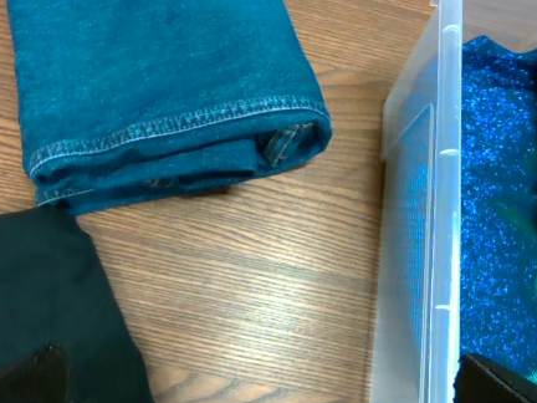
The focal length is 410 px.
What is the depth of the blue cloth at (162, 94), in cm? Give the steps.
True span ≈ 20.1 cm
Opposite edges: (20, 109), (315, 79)
Apparent span = √((315 - 20)² + (109 - 79)²) = 297 px
Distance from the camera = focal length · true span / apparent span = 410 · 20.1 / 297 = 27.7 cm
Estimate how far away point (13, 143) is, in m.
0.315
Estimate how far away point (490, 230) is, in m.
0.306
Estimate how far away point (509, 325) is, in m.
0.290
